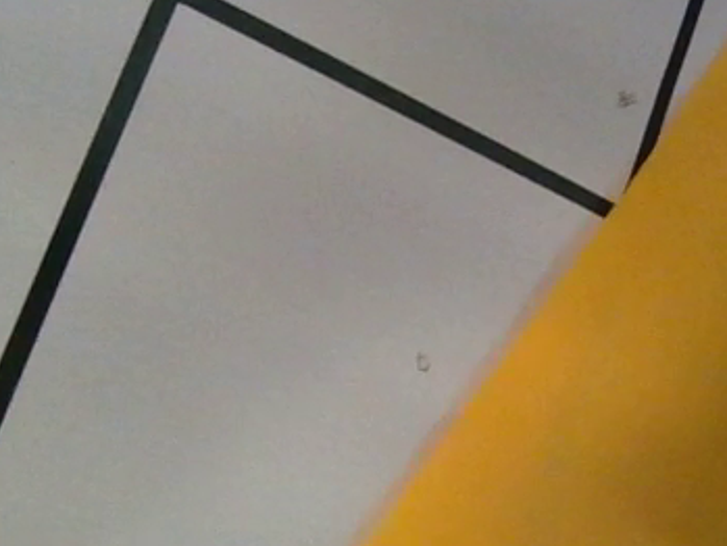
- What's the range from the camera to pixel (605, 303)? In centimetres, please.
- 17.1 cm.
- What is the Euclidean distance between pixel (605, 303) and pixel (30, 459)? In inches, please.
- 4.5 in.
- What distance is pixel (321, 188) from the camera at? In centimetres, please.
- 15.2 cm.
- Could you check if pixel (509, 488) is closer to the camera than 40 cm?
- Yes.
